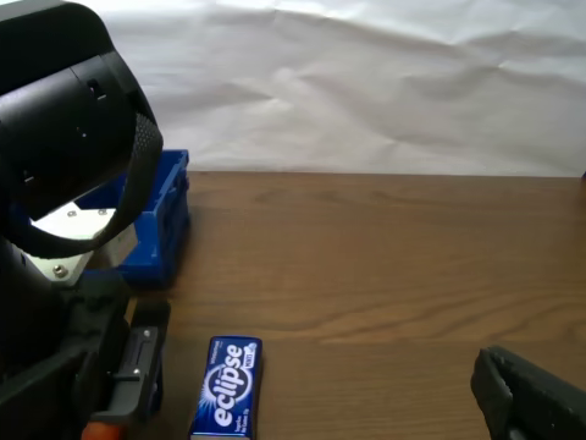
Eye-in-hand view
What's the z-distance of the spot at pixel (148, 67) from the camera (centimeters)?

53.5 cm

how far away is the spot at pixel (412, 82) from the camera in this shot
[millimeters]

564 mm

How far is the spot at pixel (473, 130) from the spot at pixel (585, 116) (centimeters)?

17.2 cm

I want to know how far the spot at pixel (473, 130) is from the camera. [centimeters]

60.5 cm

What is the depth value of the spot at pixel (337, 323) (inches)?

13.6 in

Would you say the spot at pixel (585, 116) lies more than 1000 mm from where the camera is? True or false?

false

